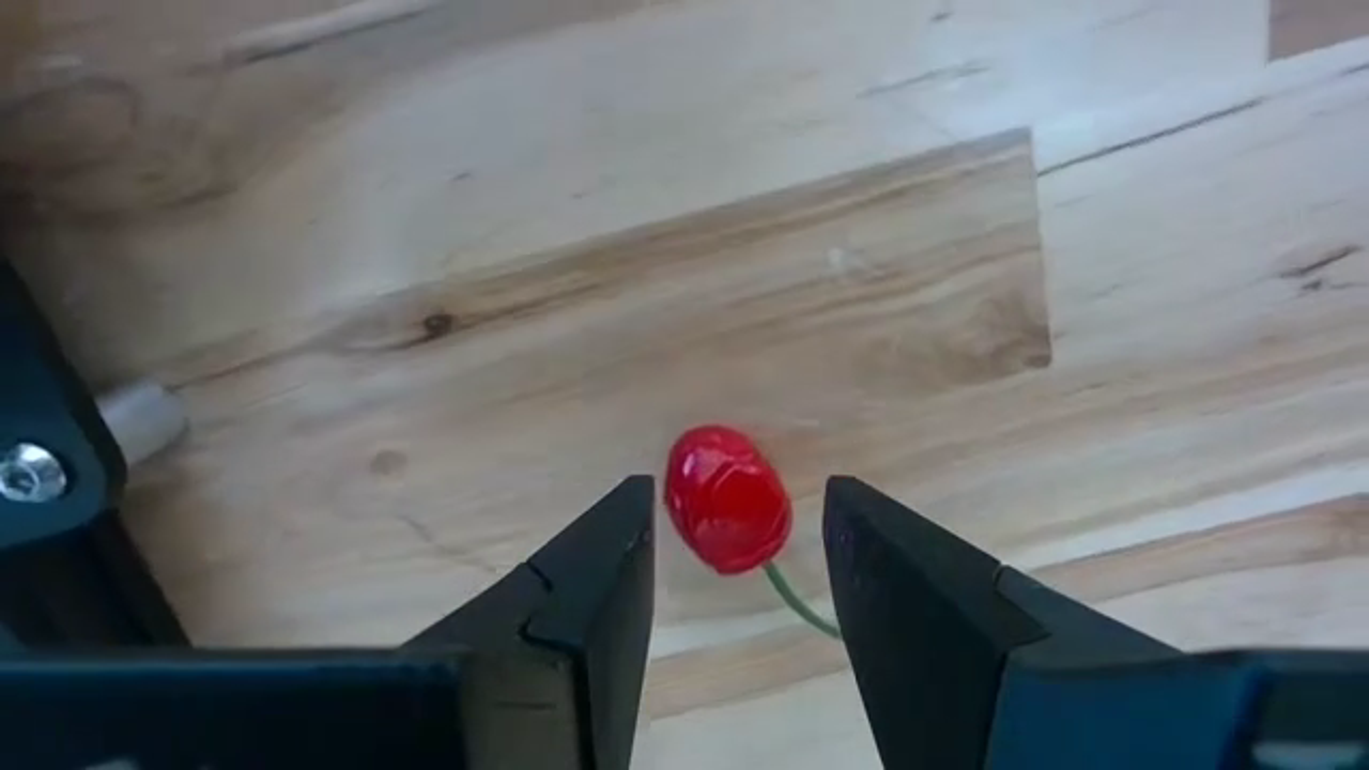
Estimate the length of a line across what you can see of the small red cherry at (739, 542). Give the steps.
Physical span: about 1.8 cm
Opposite edges: (698, 558), (793, 523)
Span in pixels = sqrt((793 - 698)^2 + (558 - 523)^2) = 101 px
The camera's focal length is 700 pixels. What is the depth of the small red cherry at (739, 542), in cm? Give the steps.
Depth = focal length * physical span / span in pixels = 700 * 1.8 / 101 = 12.5 cm
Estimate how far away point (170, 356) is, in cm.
12.2
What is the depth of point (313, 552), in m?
0.14
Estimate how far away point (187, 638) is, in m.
0.14
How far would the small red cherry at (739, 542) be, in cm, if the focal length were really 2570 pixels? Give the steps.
Depth = focal length * physical span / span in pixels = 2570 * 1.8 / 101 = 45.8 cm
